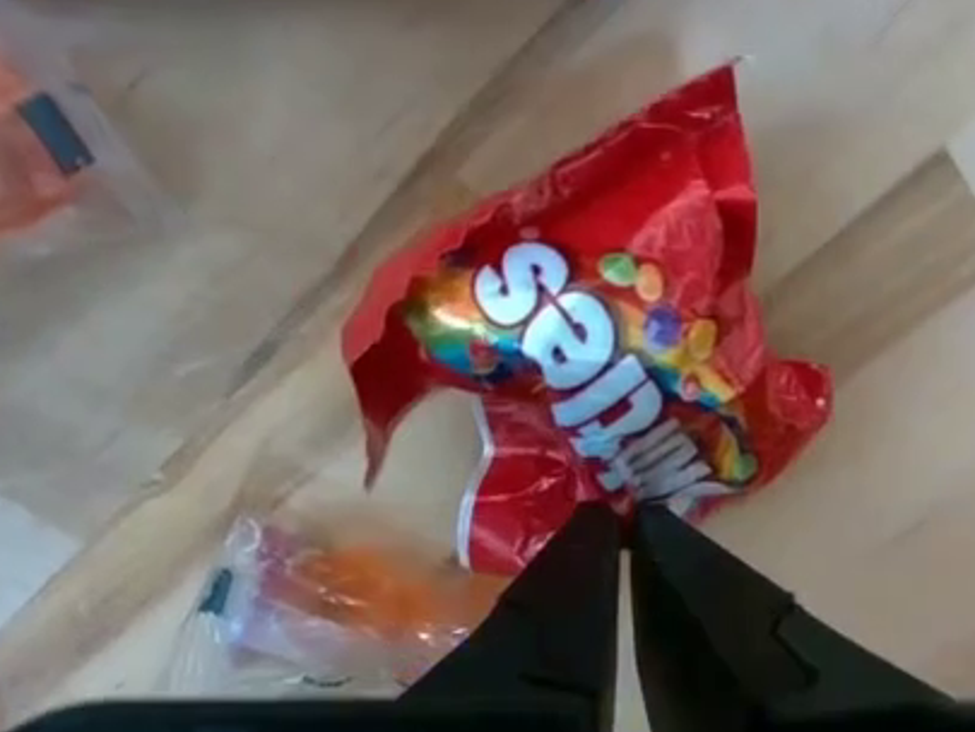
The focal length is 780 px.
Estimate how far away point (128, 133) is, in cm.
9.6
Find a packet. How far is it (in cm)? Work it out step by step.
Location: (564, 307)
Endpoints: (360, 401), (744, 282)
Size in the image = √((744 - 360)² + (401 - 282)²) = 402 px
Actual size ≈ 4.7 cm
Distance = focal length × actual size / size in the image = 780 × 4.7 / 402 = 9.1 cm
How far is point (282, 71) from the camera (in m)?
0.10
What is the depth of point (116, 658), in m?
0.13
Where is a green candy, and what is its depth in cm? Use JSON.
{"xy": [619, 268], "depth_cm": 8.4}
